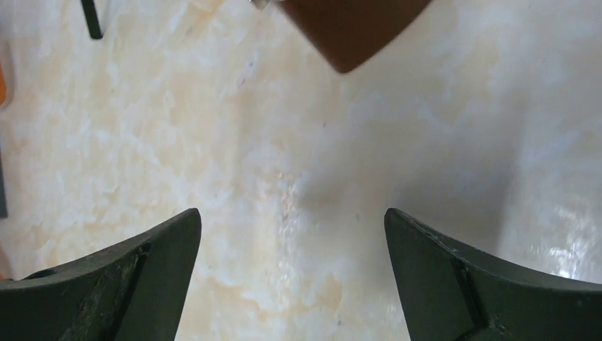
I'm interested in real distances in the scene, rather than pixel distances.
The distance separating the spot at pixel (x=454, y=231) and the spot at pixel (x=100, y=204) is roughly 29 centimeters.
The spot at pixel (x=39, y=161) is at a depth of 34 centimeters.
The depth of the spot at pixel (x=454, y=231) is 14 centimeters.
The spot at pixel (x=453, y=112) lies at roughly 14 centimeters from the camera.
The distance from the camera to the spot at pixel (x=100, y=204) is 28 centimeters.
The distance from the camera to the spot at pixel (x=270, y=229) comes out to 19 centimeters.
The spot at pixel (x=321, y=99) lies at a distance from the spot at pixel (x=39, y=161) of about 34 centimeters.
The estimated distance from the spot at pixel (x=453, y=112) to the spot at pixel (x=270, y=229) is 12 centimeters.
